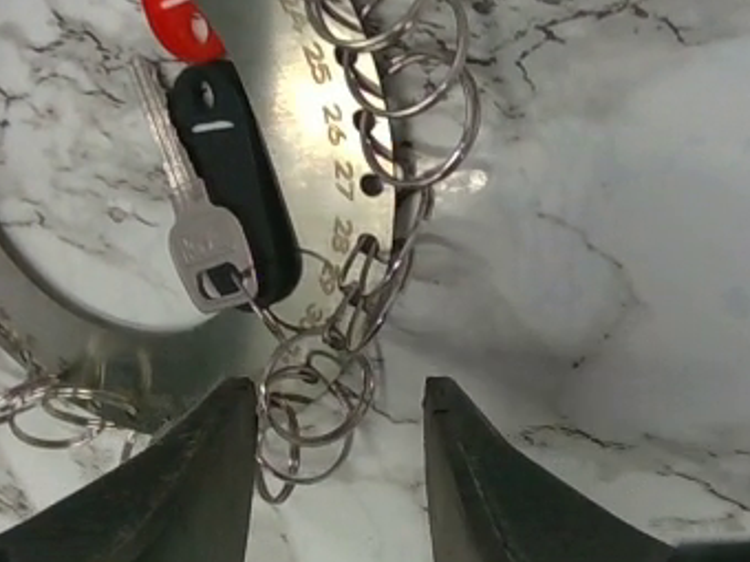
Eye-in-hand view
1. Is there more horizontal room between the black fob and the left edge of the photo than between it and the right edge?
No
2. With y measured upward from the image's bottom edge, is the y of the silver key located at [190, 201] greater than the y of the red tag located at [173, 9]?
No
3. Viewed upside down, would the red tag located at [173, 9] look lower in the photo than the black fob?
Yes
